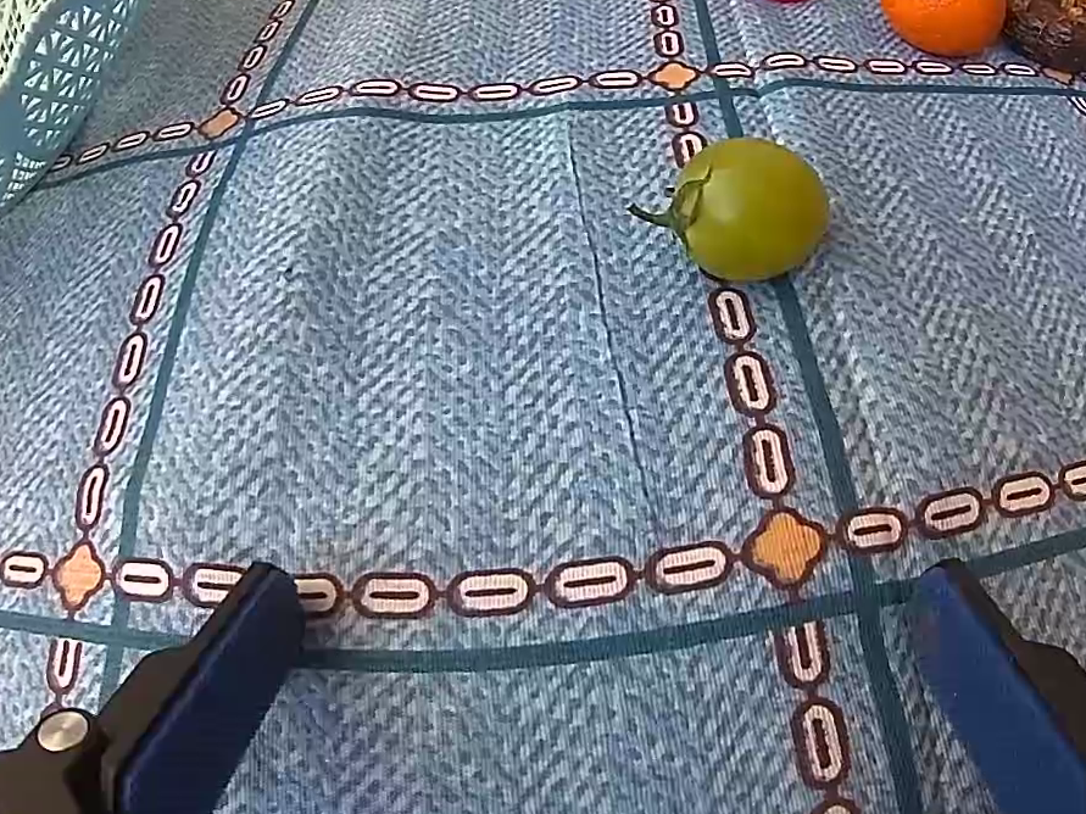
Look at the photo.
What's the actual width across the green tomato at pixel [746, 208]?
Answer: approximately 1 inch
